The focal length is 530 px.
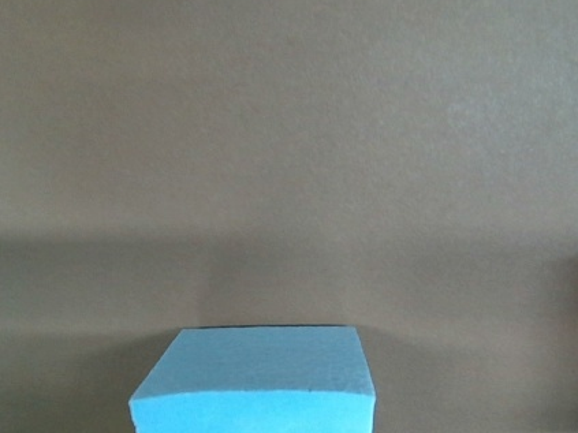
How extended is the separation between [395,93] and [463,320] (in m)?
0.082

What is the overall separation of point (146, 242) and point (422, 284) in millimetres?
97

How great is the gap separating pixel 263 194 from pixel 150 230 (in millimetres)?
41

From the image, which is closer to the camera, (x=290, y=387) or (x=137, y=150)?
(x=290, y=387)

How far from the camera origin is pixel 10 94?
18.2 cm

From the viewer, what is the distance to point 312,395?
115mm

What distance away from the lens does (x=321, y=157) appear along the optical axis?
181 millimetres

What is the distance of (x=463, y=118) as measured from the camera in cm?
17.9

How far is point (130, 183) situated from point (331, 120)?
0.072m

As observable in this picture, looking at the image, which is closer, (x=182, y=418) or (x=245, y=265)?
(x=182, y=418)

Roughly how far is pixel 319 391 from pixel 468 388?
0.308 ft

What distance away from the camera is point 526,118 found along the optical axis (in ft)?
0.587

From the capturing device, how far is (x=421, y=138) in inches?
7.09

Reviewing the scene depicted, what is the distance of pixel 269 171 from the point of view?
18.2 centimetres

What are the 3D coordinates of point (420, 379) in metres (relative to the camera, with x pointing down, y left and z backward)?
(0.058, -0.047, -0.185)

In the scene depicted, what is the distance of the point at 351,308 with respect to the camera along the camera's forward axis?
184 mm

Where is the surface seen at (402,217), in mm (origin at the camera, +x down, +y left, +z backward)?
(1, -39, -182)

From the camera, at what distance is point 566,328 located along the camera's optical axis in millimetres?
183

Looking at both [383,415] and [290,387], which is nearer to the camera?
[290,387]

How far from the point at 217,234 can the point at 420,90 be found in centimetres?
8.4

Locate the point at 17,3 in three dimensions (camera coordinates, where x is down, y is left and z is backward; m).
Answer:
(-0.070, 0.089, -0.180)
